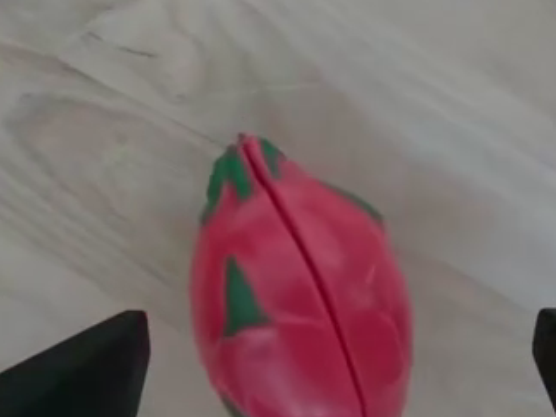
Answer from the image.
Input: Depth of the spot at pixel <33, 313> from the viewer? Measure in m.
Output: Looks like 0.150 meters.
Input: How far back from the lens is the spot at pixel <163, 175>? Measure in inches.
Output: 5.7 inches from the camera.
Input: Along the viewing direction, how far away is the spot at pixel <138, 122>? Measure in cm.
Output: The spot at pixel <138, 122> sits about 14.2 centimeters away.
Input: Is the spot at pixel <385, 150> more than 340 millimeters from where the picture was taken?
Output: Nope
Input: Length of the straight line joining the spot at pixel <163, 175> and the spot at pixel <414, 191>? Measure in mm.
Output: It comes to 65 millimeters.
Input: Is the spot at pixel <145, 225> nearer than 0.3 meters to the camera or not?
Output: Yep
